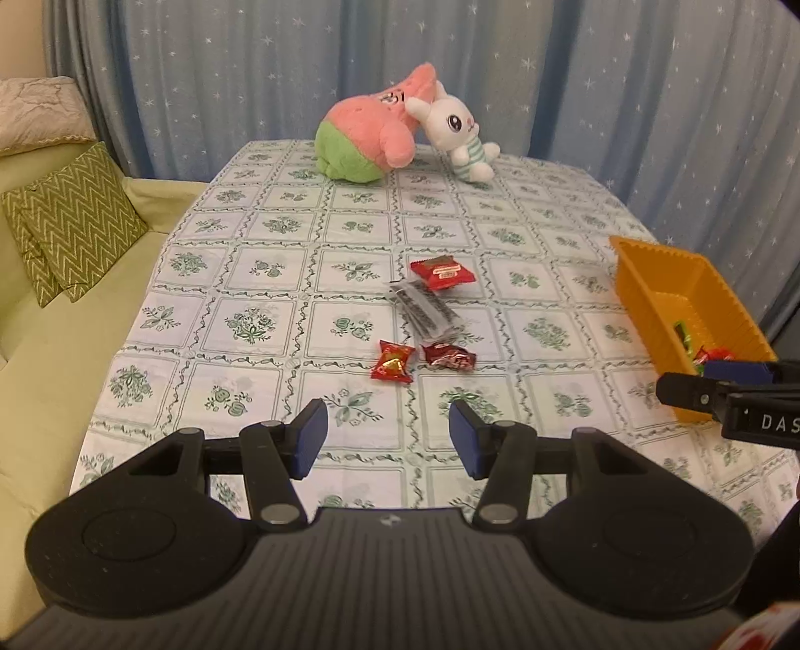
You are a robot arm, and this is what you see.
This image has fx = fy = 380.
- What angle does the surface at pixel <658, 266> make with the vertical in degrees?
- 17 degrees
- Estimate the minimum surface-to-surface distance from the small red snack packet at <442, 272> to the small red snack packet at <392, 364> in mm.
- 77 millimeters
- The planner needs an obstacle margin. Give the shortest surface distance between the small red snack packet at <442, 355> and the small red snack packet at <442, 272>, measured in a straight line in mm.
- 66 millimeters
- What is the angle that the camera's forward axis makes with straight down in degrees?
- 44 degrees
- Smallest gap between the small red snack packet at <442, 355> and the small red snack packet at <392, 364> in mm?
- 10 millimeters
